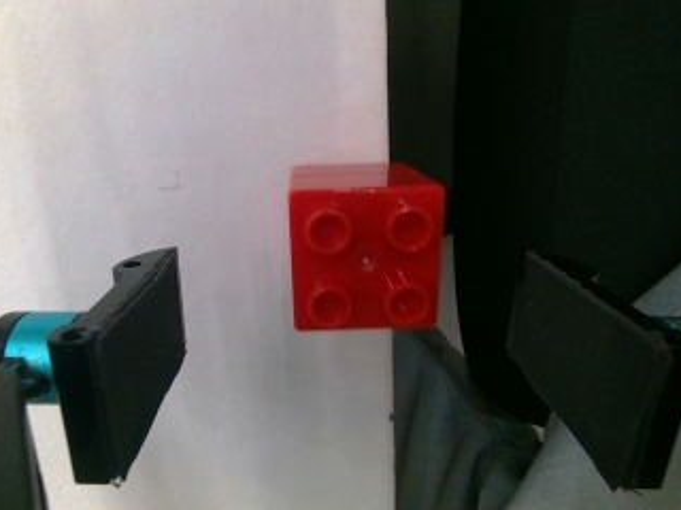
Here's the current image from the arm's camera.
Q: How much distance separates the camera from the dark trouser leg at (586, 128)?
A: Roughly 9.4 inches.
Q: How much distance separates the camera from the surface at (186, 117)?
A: Roughly 4.8 inches.
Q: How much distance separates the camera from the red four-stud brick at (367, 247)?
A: Roughly 3.6 inches.
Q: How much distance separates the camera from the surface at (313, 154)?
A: Roughly 5.0 inches.
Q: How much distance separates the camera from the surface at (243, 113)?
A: Roughly 4.9 inches.
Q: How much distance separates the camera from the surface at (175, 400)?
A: Roughly 5.8 inches.
